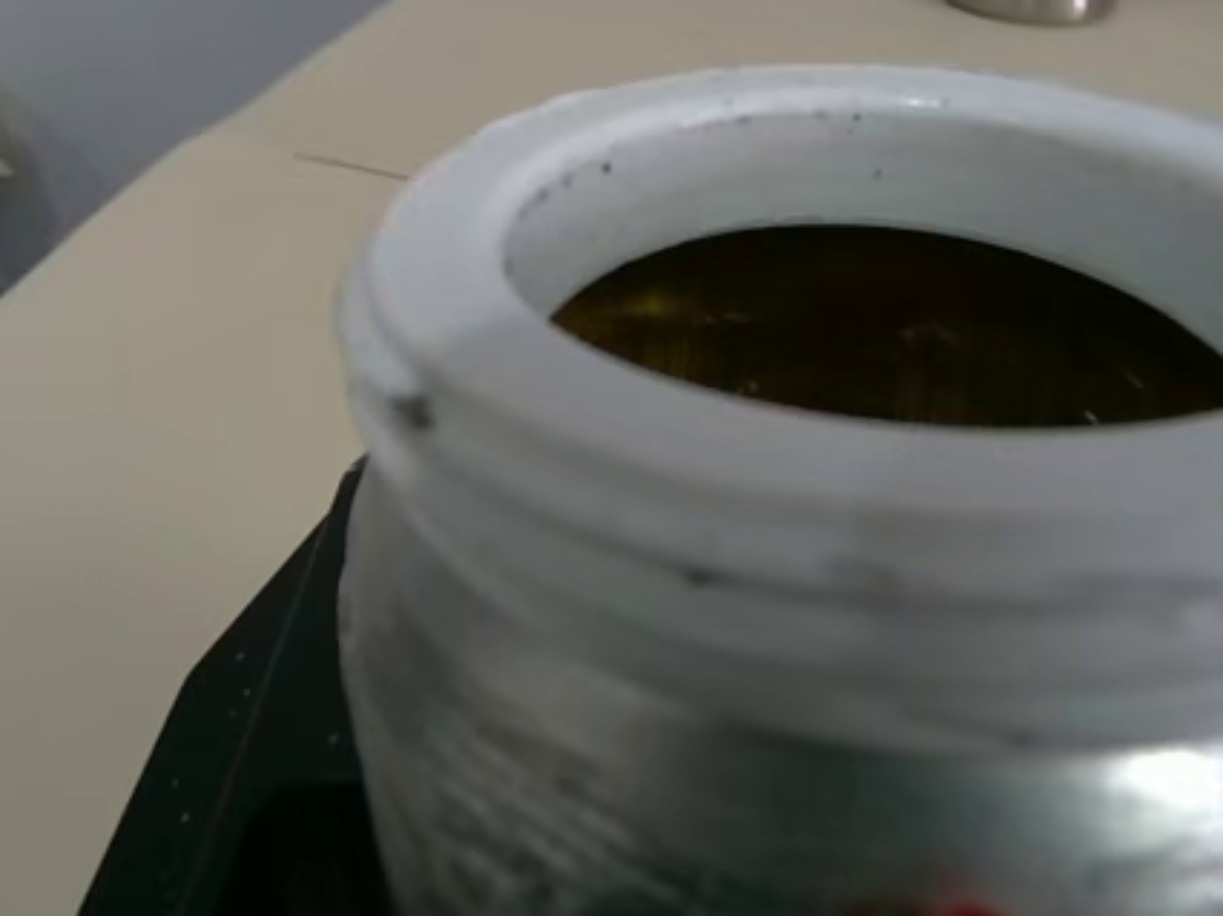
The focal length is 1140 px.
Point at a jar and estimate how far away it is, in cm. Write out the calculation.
Location: (920, 627)
Endpoints: (945, 73), (945, 894)
Span in the image = 894 - 73 = 821 px
Actual span ~ 4.8 cm
Depth = focal length * actual span / span in the image = 1140 * 4.8 / 821 = 6.7 cm
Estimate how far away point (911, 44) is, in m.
0.444
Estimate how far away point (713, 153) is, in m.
0.070
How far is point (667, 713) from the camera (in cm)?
6.3
